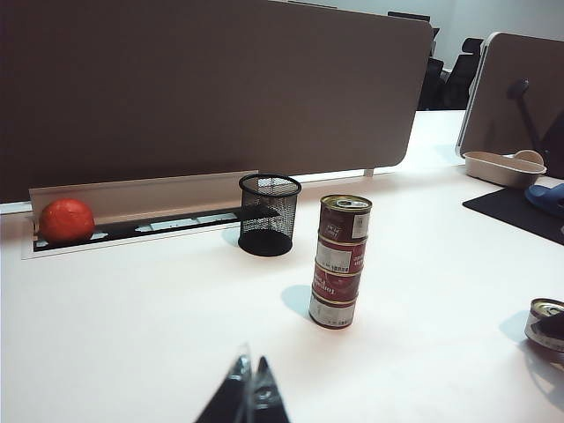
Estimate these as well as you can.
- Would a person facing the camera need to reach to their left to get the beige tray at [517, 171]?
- yes
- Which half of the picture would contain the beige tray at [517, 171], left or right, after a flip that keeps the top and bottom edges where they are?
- left
